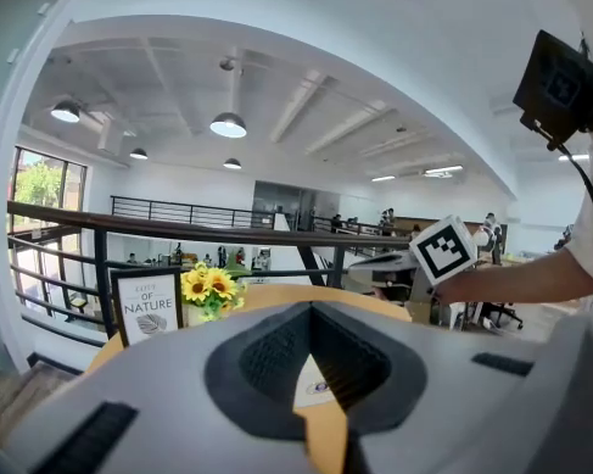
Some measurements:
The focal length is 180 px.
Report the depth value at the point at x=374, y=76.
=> about 0.89 meters
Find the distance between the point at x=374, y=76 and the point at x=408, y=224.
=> about 5.34 meters
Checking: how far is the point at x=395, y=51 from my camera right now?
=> about 0.96 meters
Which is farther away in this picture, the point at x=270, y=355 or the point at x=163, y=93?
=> the point at x=163, y=93
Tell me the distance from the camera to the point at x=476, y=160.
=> about 1.67 meters
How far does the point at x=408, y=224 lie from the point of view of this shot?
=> about 5.23 meters
